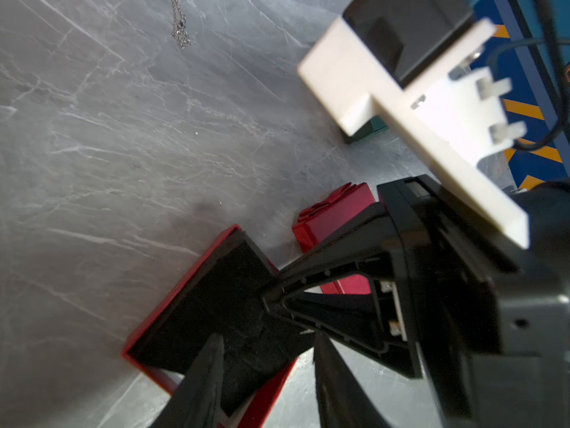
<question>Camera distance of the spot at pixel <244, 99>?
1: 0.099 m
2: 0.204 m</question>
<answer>2</answer>
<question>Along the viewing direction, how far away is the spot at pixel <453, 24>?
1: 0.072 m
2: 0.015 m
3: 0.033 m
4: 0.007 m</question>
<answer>1</answer>
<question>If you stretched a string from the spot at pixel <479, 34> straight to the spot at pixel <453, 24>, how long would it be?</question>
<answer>0.008 m</answer>
